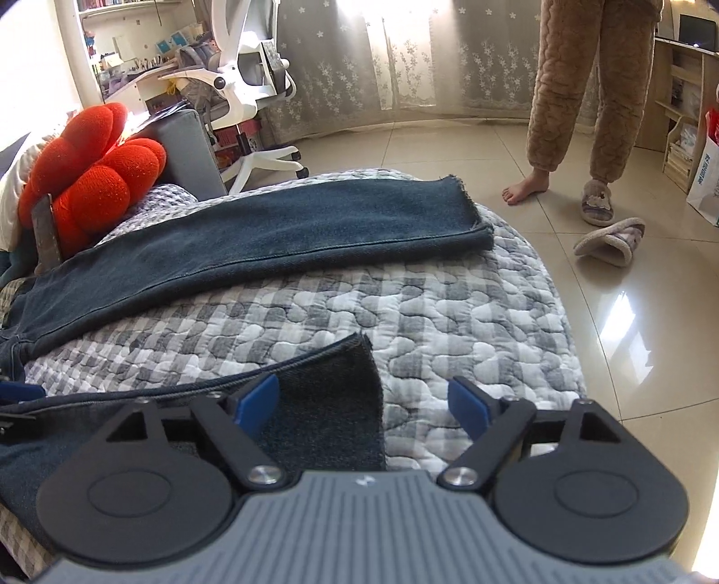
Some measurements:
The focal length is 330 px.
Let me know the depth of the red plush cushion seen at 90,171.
452 mm

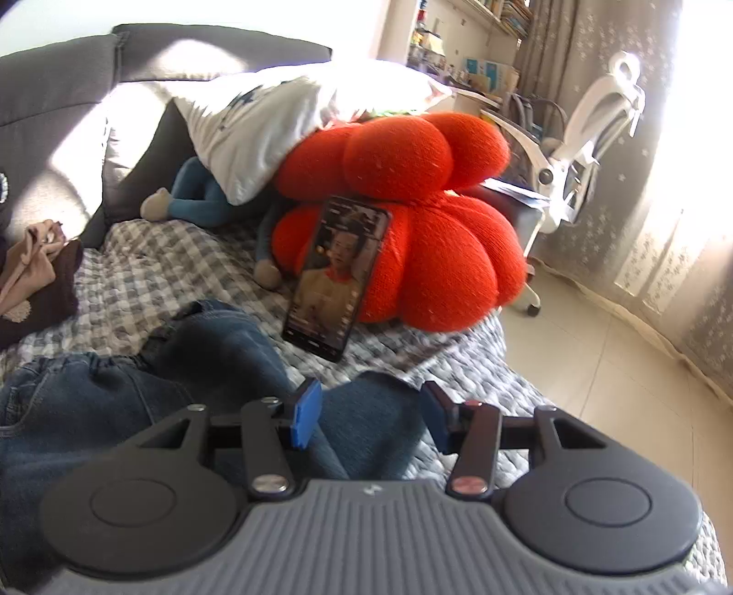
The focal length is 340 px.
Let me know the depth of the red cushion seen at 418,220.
399 mm

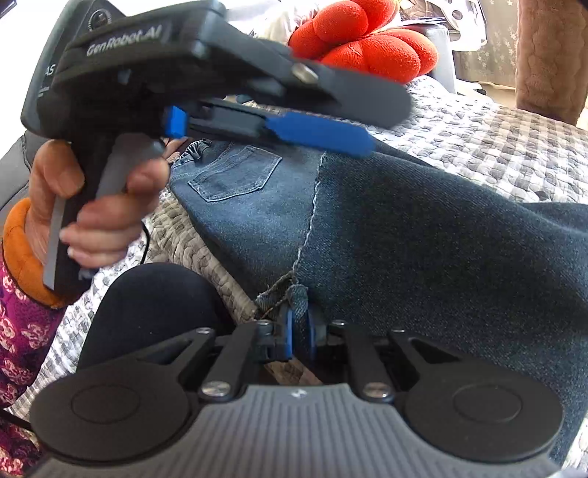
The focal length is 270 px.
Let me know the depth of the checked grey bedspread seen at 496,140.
265 mm

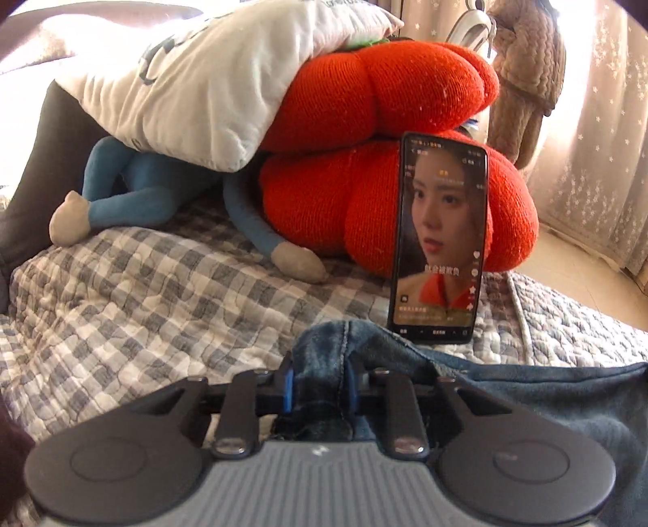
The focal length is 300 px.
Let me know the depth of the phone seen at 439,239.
215 mm

